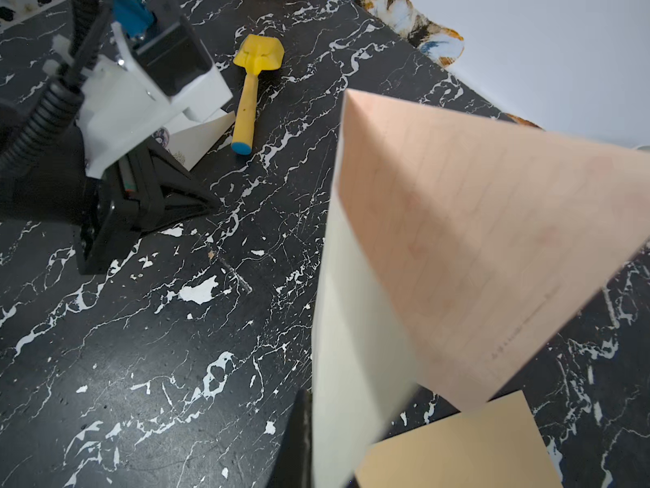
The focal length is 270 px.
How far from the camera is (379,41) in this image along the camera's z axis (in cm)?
46.2

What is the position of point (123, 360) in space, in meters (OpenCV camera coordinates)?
(-0.201, 0.108, 0.262)

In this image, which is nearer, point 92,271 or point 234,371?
point 92,271

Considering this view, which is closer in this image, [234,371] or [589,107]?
[234,371]

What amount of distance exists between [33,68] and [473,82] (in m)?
0.648

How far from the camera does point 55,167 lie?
0.441 ft

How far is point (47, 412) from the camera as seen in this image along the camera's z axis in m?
0.239

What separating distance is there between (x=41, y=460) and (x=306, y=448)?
0.323m

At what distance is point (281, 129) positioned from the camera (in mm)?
376

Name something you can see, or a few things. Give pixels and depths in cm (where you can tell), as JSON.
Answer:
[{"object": "tan envelope", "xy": [462, 447], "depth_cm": 27.7}, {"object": "folded letter paper", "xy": [484, 236]}]

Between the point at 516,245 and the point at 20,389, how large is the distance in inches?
16.01

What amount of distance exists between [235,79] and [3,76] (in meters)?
0.302

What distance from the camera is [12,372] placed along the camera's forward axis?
24.5 cm

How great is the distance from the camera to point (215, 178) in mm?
339

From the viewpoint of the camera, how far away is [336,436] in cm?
7.0

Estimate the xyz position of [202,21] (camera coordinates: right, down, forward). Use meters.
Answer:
(-0.193, -0.324, 0.423)

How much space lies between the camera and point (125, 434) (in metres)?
0.243

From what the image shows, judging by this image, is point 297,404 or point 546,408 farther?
point 546,408
